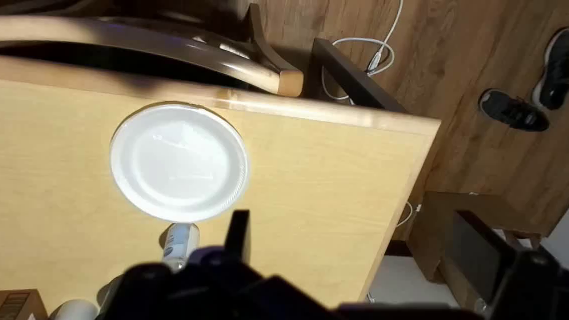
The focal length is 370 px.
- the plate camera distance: 607 millimeters.
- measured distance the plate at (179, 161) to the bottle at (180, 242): 138 millimeters.
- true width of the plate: 222 millimeters.
